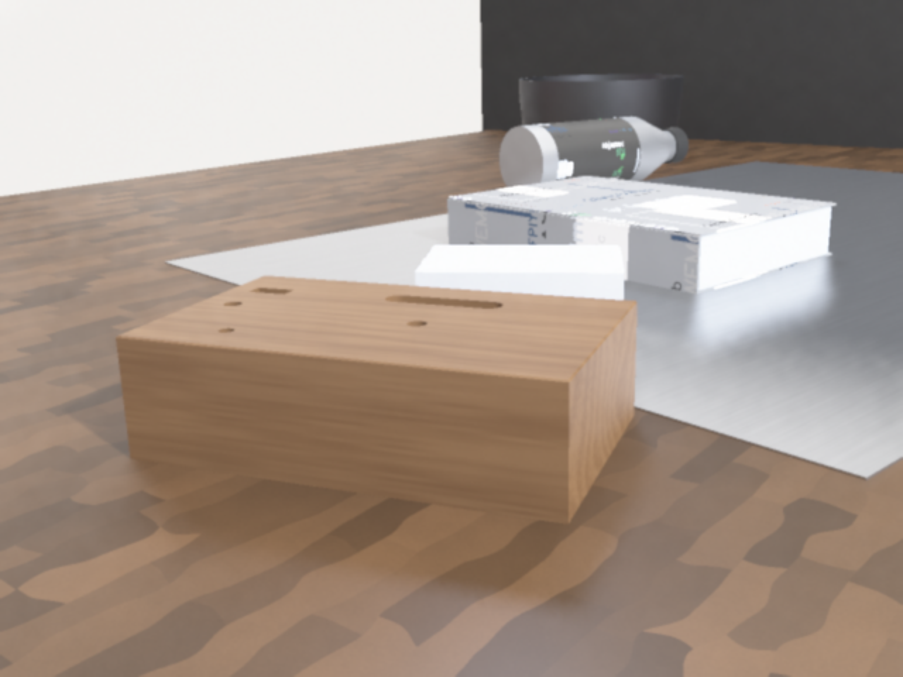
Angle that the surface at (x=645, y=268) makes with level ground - 90°
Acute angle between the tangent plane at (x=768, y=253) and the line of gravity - 0°
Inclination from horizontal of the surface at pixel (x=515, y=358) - 0°
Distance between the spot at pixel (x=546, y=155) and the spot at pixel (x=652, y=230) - 28.2 cm
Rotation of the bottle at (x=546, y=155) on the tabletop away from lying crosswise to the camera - 35°
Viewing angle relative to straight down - 74°
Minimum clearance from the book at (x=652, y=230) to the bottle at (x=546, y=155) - 8.2 cm
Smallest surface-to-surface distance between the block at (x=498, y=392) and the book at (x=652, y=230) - 16.8 cm
